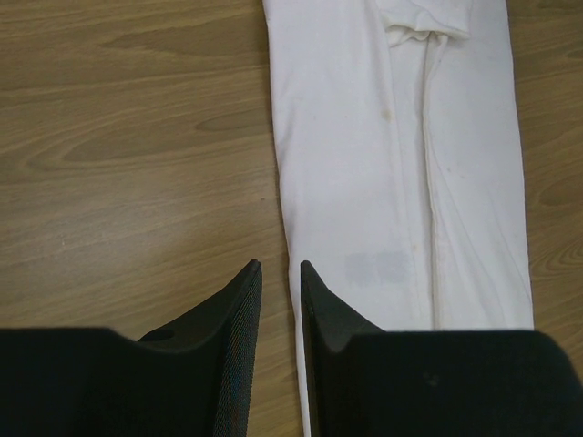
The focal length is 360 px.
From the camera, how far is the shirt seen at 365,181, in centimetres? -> 31.0 centimetres.
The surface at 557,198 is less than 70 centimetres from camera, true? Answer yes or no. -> Yes.
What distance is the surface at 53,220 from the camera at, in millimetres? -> 250 millimetres.
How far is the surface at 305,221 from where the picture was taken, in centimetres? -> 29.1 centimetres.
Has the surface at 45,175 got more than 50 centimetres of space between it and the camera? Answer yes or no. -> No.
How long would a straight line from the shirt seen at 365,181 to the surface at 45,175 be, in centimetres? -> 24.6 centimetres.
